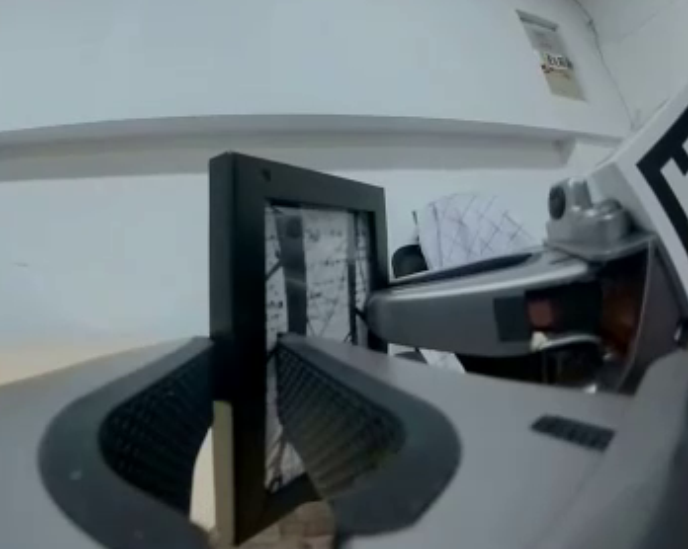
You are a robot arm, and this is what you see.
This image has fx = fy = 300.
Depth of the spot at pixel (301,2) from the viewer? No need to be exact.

The depth is 83 centimetres.

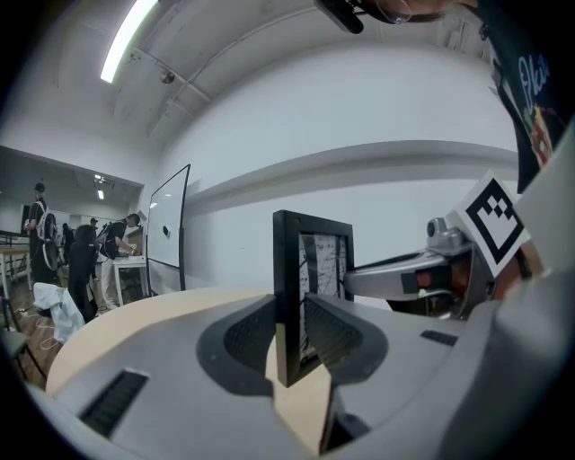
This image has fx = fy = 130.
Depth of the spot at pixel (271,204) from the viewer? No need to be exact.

The depth is 92 centimetres.

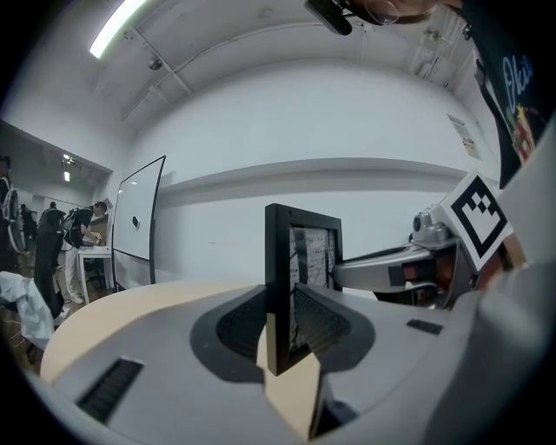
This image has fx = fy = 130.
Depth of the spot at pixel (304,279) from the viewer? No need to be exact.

The depth is 12 centimetres.

